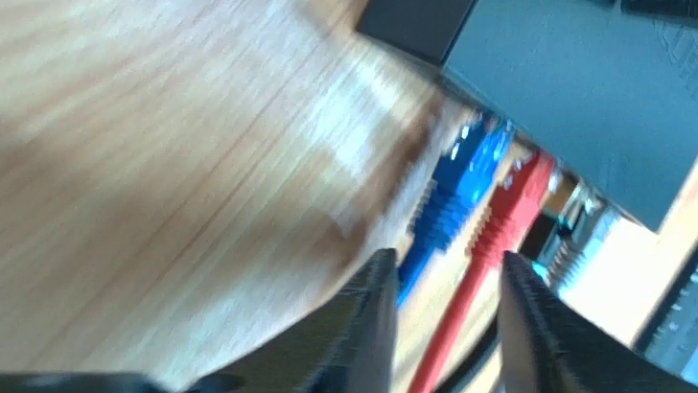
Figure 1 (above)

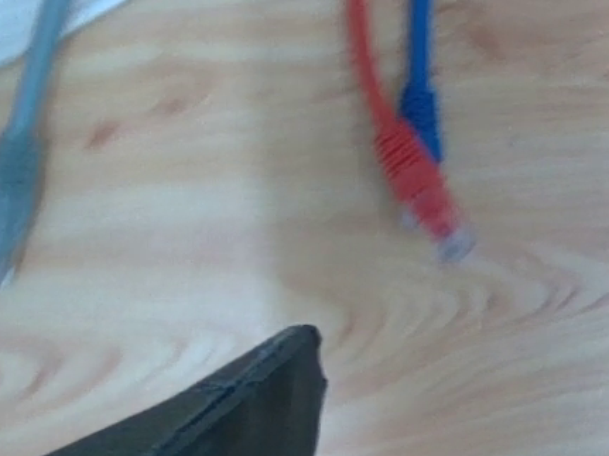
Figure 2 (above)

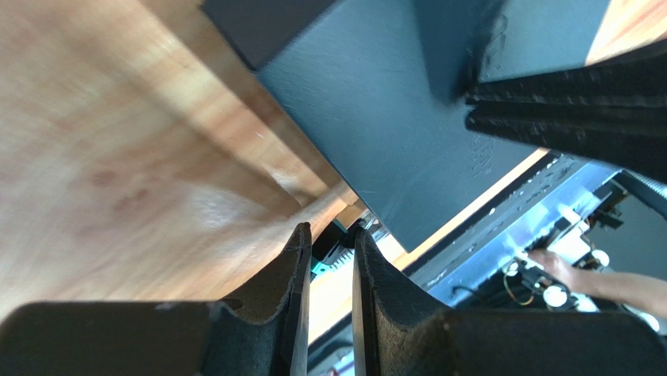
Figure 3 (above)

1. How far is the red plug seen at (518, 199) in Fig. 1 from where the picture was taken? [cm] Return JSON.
{"answer_cm": 16.1}
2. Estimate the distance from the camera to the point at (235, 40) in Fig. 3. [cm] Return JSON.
{"answer_cm": 6.7}
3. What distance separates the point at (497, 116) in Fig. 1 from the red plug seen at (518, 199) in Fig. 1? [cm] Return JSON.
{"answer_cm": 3.9}
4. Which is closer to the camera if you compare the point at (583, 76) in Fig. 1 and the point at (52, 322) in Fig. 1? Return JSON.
{"answer": "point at (52, 322) in Fig. 1"}
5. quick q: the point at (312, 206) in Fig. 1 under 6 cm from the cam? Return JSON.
{"answer": false}
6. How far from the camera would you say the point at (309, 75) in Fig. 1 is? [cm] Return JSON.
{"answer_cm": 12.4}
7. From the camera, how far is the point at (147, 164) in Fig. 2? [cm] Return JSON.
{"answer_cm": 29.0}
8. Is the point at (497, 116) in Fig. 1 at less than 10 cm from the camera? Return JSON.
{"answer": false}
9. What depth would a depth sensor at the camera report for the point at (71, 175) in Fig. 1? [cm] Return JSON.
{"answer_cm": 10.5}
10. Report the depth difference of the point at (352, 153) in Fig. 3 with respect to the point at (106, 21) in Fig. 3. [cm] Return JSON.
{"answer_cm": 3.3}
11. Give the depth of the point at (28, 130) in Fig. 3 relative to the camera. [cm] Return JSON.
{"answer_cm": 6.9}
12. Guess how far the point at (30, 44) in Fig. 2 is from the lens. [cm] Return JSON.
{"answer_cm": 28.2}
